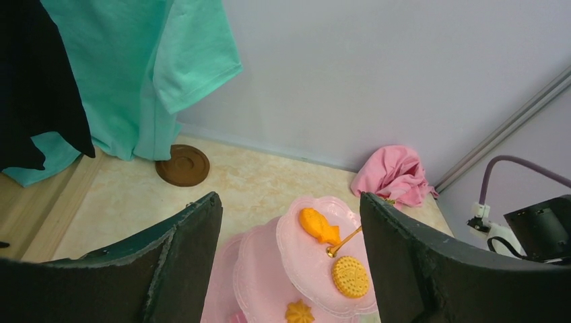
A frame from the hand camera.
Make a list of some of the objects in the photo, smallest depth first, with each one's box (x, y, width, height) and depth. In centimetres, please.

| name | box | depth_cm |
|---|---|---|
| pink plate | [276, 196, 102, 121] | 33.5 |
| yellow round cookie | [332, 256, 37, 42] | 33.6 |
| black cloth | [0, 0, 95, 170] | 35.2 |
| orange toy fish | [299, 208, 42, 38] | 35.9 |
| pink plate | [234, 218, 125, 105] | 39.3 |
| turquoise cloth | [9, 0, 233, 186] | 43.3 |
| pink plate | [201, 234, 42, 89] | 46.4 |
| turquoise cloth | [3, 132, 77, 55] | 49.2 |
| brown round coaster | [156, 145, 54, 41] | 61.6 |
| pink cloth | [350, 145, 88, 64] | 80.4 |

